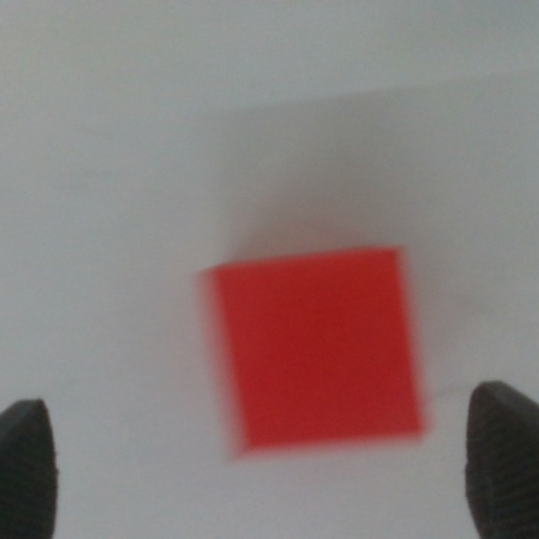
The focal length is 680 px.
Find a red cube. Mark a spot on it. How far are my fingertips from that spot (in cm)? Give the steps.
Where the fingertips would meet: at (277, 435), depth ≈ 11.9 cm
Red cube: at (313, 313), depth ≈ 17.7 cm
Ahead = object depth - fingertip depth = 17.7 - 11.9 = 5.8 cm
Right of the fingertips ≈ 1.1 cm
Down from the fingertips ≈ -1.8 cm
Straight-line distance = √(ahead² + right² + down²) = √(5.8² + 1.1² + (-1.8)²) = 6.2 cm
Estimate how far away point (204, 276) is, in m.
0.219
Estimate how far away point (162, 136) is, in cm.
21.6
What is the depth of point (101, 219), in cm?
21.9
